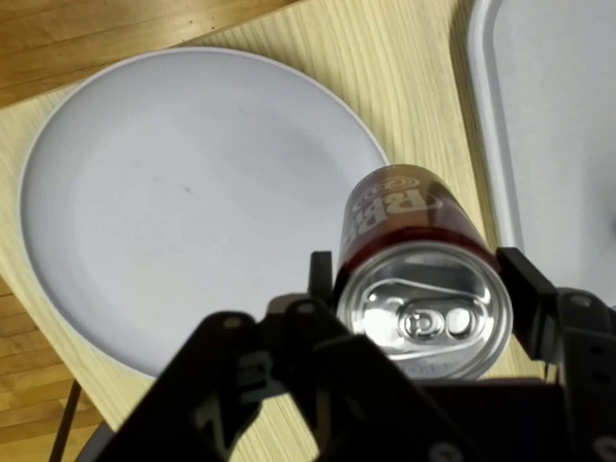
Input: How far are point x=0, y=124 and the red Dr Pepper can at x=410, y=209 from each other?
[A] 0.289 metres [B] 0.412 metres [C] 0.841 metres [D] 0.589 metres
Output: [A]
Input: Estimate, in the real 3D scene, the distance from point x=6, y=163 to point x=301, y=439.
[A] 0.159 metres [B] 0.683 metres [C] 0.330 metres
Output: [C]
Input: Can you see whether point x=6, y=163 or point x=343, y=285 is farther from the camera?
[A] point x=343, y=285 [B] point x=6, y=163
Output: [B]
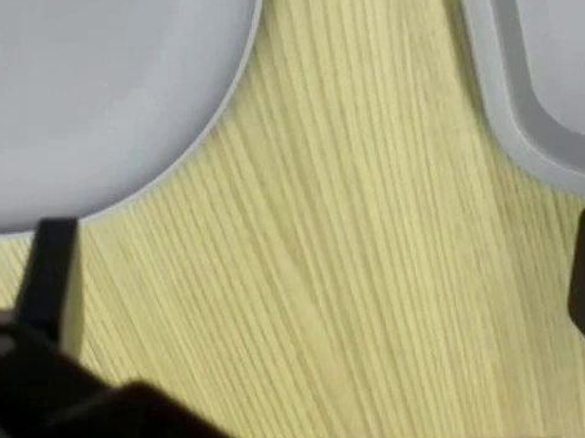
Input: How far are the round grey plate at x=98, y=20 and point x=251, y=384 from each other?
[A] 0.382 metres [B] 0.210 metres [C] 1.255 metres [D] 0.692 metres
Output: [B]
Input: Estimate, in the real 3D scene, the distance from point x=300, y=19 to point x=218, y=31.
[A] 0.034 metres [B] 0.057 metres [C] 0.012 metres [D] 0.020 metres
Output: [A]
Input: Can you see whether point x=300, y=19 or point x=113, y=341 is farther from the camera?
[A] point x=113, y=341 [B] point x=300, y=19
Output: [A]
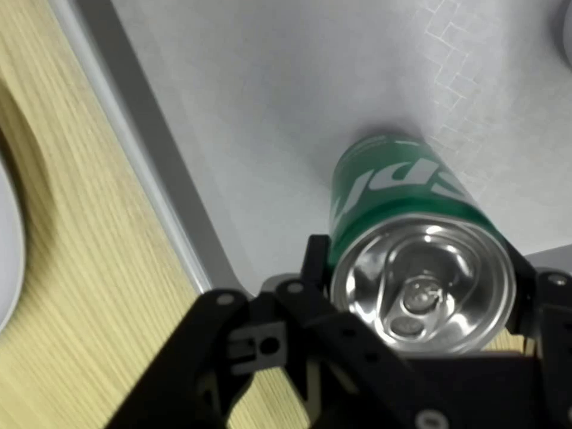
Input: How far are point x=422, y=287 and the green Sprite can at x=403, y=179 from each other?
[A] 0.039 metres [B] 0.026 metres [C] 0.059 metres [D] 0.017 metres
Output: [A]
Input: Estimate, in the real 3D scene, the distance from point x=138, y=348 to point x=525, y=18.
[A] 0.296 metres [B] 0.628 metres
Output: [A]
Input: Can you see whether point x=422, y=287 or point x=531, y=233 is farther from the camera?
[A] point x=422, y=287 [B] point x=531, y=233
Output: [B]
